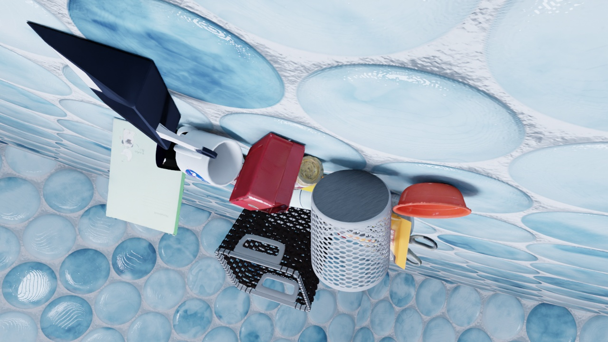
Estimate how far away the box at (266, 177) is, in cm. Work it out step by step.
Opposite edges: (277, 134), (250, 210)
True span: about 14.8 cm
Apparent span = sqrt((277 - 250)^2 + (210 - 134)^2) = 81 px
Focal length: about 440 px
Distance = focal length * true span / apparent span = 440 * 14.8 / 81 = 80.4 cm
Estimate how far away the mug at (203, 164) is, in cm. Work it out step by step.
Opposite edges: (173, 147), (241, 169)
True span: about 13.4 cm
Apparent span = sqrt((241 - 173)^2 + (169 - 147)^2) = 71 px
Distance = focal length * true span / apparent span = 440 * 13.4 / 71 = 83.0 cm
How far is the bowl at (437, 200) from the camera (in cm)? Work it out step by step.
Opposite edges: (392, 209), (470, 209)
True span: about 13.5 cm
Apparent span = 470 - 392 = 78 px
Distance = focal length * true span / apparent span = 440 * 13.5 / 78 = 76.2 cm
